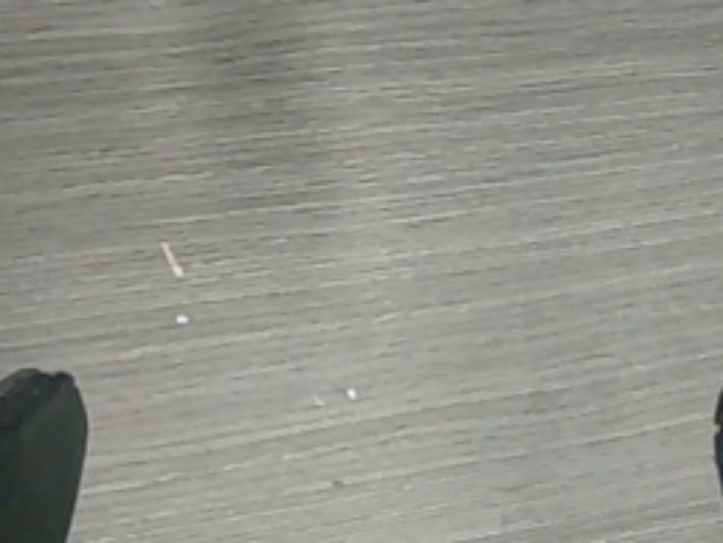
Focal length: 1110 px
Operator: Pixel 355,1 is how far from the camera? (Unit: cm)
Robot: I'd estimate 31.6 cm.
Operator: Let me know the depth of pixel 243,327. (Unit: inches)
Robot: 12.9 in from the camera.
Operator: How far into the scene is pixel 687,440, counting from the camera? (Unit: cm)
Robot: Approximately 36.0 cm.
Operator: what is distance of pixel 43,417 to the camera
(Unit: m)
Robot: 0.135 m, roughly.
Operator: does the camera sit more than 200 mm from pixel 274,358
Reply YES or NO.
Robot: YES
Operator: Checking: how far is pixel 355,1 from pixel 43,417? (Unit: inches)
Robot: I'd say 8.2 in.
